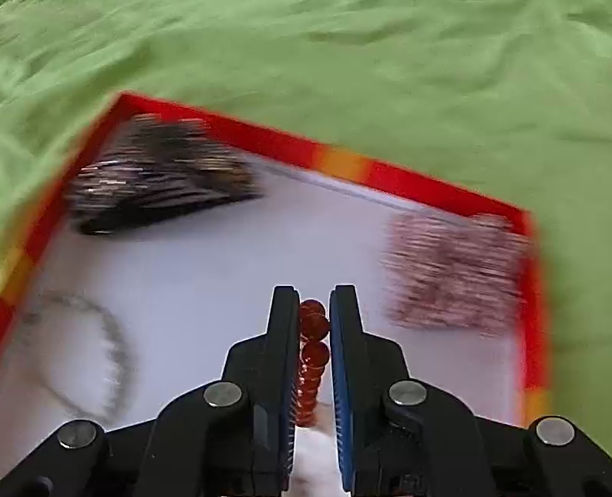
(1) Estimate how far pixel (x=438, y=15) lies from pixel (x=116, y=166) in the physical scene.
Solution: 34.1 centimetres
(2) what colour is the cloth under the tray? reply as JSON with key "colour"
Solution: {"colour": "green"}
(3) depth from camera for the red-rimmed white tray located at (x=320, y=156)
Solution: 27.4 centimetres
(4) Camera distance of pixel (x=459, y=434)?
Solution: 6.9 centimetres
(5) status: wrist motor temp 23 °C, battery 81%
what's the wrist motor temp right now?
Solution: 23 °C
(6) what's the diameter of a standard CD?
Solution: 12 cm
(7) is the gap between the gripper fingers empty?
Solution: No, there are red beads between the fingers.
(8) I'd like to know the distance between pixel (x=181, y=21) and the red-rimmed white tray located at (x=320, y=156).
Solution: 17.7 centimetres
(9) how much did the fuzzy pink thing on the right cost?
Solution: I can't tell its price from a photo.
